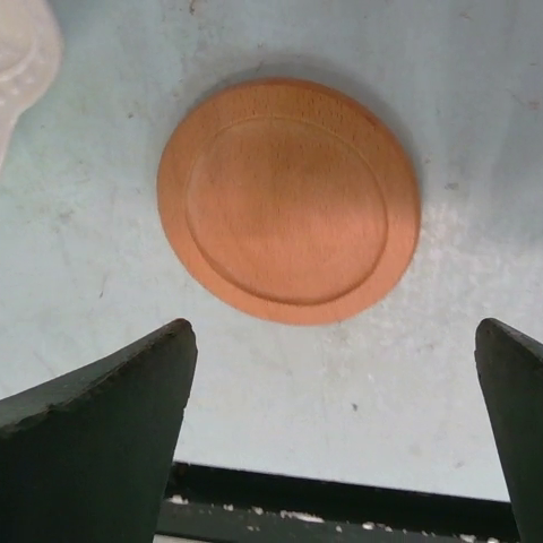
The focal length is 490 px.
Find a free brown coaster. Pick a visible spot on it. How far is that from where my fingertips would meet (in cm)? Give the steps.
Where the fingertips would meet: pixel (333, 331), depth ≈ 14.9 cm
Free brown coaster: pixel (290, 203), depth ≈ 16.3 cm
Forward = object depth - fingertip depth = 16.3 - 14.9 = 1.4 cm
Right of the fingertips ≈ -1.4 cm
Down from the fingertips ≈ -4.1 cm
Total distance = √(forward² + right² + down²) = √(1.4² + (-1.4)² + (-4.1)²) = 4.6 cm
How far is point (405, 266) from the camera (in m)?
0.168
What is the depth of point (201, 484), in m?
0.277
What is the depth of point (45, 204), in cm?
18.4
